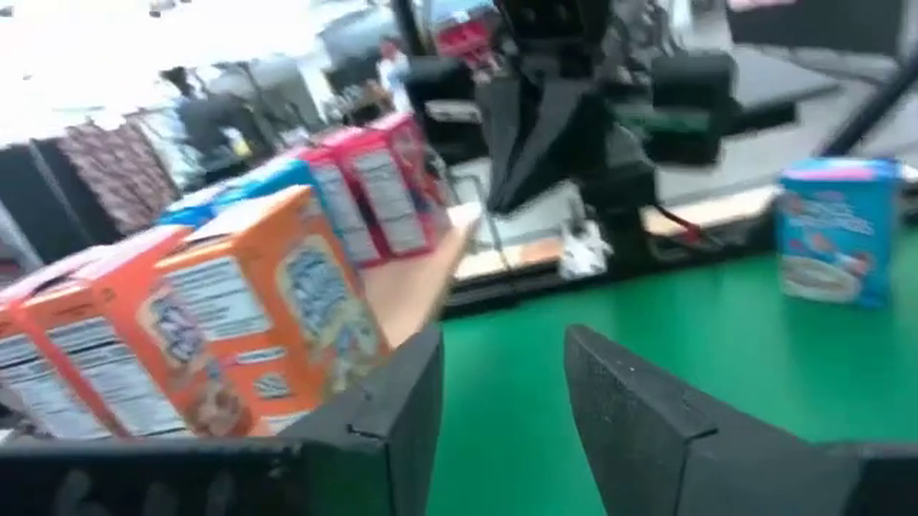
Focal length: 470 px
Which way should the camera pan to bring the orange box @ [263, 278] to the middle of the frame: right or left?
Answer:
Left.
To drag the blue cereal box @ [839, 198] away from the centre of the photo, which way should it be pulled, right or left?
Answer:
Right.
Which half of the photo should I crop off to remove the orange box @ [263, 278], right or left?
Answer:
Left.
For someone facing the lens head-on, which arm, left or right, would have to reach across their body to touch the blue cereal box @ [839, 198]?
Answer:
Right.
